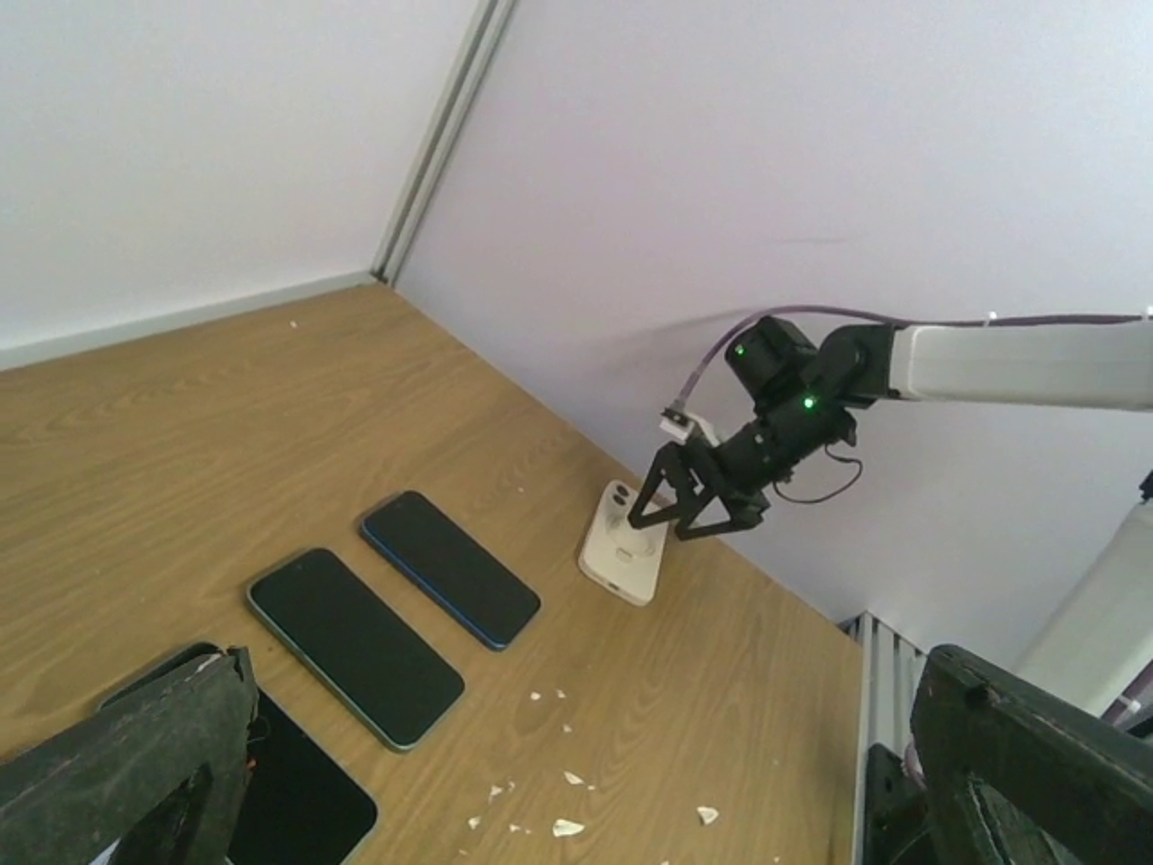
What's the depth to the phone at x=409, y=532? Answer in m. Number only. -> 0.554
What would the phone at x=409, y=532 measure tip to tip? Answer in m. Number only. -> 0.146
